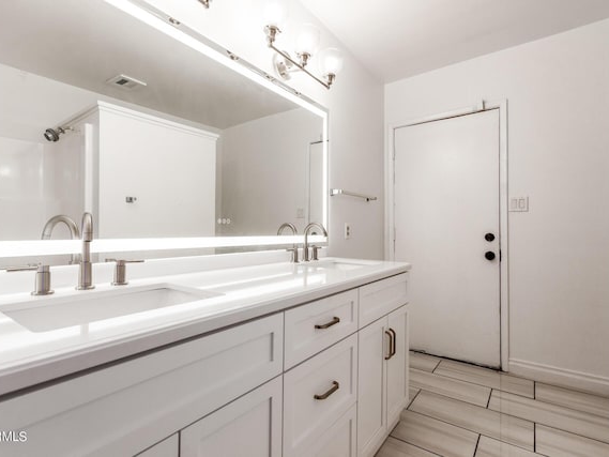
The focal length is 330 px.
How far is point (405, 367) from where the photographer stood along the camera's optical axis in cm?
171

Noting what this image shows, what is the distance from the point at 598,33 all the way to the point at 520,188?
3.30 feet

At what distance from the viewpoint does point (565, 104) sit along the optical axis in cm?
218

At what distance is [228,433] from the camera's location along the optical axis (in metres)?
0.71

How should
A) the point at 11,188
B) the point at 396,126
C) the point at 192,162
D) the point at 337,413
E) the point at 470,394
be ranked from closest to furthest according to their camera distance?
the point at 11,188, the point at 337,413, the point at 192,162, the point at 470,394, the point at 396,126

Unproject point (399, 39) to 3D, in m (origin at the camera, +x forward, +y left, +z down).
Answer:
(2.24, -0.64, -1.28)

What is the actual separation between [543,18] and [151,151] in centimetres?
240

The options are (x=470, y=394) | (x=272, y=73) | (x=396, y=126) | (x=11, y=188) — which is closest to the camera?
(x=11, y=188)

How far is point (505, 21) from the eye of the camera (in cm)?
207

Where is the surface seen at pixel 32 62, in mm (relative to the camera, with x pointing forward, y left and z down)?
(932, 790, -482)

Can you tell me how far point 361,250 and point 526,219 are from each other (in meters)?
1.13

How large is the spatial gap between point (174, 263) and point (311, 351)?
62 centimetres

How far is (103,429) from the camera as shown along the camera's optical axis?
19.8 inches

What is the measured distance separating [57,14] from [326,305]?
3.97 ft

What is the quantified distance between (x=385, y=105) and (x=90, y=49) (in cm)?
241

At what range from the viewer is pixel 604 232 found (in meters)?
2.07

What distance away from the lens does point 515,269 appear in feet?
7.70

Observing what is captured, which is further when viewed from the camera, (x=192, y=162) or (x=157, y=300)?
(x=192, y=162)

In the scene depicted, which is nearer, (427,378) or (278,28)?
(278,28)

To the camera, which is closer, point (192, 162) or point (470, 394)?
point (192, 162)

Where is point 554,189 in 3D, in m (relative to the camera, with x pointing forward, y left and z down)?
(2.21, -1.64, -0.25)

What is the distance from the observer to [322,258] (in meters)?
2.06

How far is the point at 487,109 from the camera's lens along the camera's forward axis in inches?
96.6
